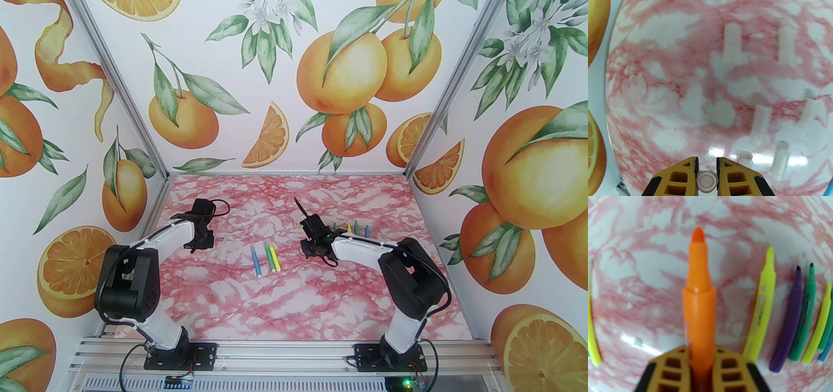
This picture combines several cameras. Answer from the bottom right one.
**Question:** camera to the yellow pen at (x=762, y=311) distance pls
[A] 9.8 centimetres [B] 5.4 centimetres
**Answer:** [A] 9.8 centimetres

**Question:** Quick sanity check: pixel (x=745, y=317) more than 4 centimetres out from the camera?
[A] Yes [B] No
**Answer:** [A] Yes

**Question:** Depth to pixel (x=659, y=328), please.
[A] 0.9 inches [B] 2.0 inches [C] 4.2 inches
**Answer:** [C] 4.2 inches

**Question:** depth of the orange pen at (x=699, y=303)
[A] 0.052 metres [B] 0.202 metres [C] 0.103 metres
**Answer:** [A] 0.052 metres

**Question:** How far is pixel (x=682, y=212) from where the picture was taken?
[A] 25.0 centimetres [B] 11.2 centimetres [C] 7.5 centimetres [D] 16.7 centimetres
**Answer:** [B] 11.2 centimetres

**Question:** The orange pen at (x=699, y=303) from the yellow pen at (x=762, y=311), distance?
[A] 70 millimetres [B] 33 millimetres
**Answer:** [A] 70 millimetres

